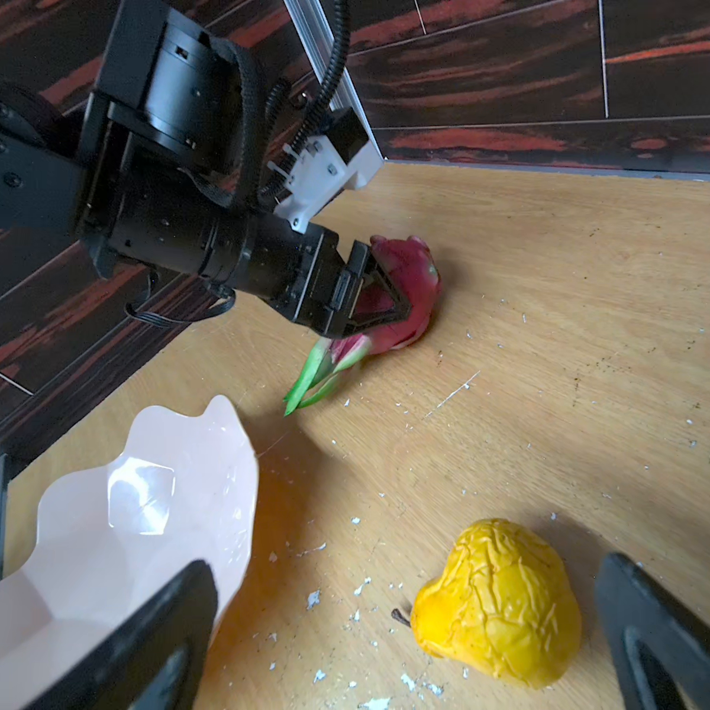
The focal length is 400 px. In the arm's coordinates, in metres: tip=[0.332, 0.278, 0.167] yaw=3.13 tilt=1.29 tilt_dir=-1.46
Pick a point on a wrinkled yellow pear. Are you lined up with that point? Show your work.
Wrinkled yellow pear: at (499, 603)
Going straight down, the gripper lands at: (503, 675)
Offset right in the picture: about 0.005 m
Offset up in the picture: about 0.022 m
Picture right, in the arm's axes = (cos(yaw), sin(yaw)) = (cos(3.13), sin(3.13)) = (-1.000, 0.012)
Picture up, in the arm's axes = (-sin(yaw), cos(yaw)) = (-0.012, -1.000)
Move = offset right * picture right + offset up * picture up = 0.005 * (-1.000, 0.012) + 0.022 * (-0.012, -1.000) = (-0.005, -0.022) m
Goal = tip + move = (0.332, 0.278) + (-0.005, -0.022) = (0.327, 0.256) m
Distance to move = sqrt((-0.005)^2 + (-0.022)^2) = 0.023 m
Lined up (within 0.02 m)? 0.023 >= 0.02, so no
